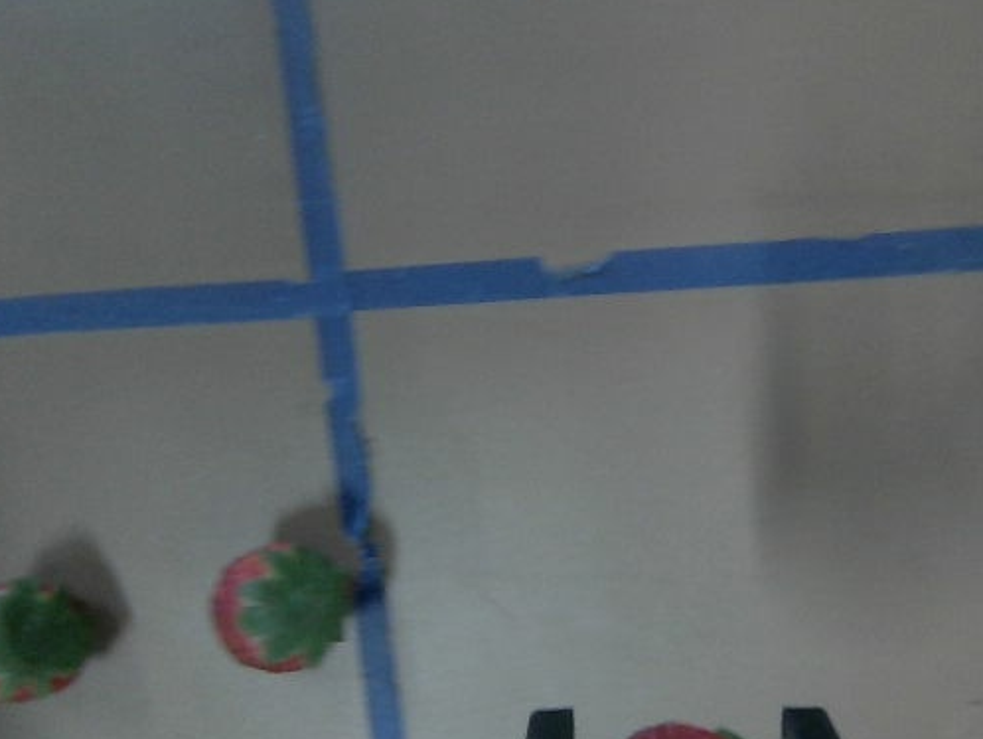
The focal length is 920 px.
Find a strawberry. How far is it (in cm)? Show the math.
Pixel: (283, 599)
Opposite edges: (216, 591), (342, 624)
Span in pixels = √((342 − 216)² + (624 − 591)²) = 130 px
True span ≈ 3.0 cm
Distance = focal length × true span ÷ span in pixels = 920 × 3.0 ÷ 130 = 21.2 cm
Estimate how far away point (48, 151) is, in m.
0.229
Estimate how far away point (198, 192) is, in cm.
22.6
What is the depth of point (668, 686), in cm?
23.1
